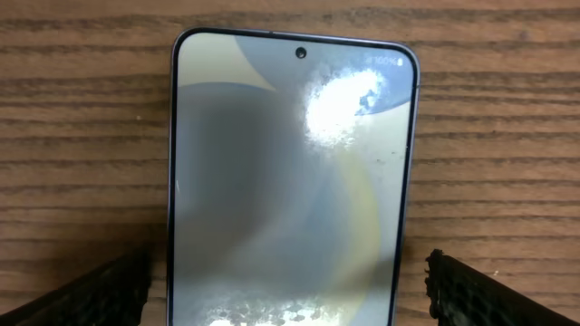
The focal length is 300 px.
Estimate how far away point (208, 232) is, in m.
0.097
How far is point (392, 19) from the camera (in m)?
0.098
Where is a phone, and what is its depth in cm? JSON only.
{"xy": [294, 102], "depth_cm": 9.4}
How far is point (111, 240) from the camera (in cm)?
9.6
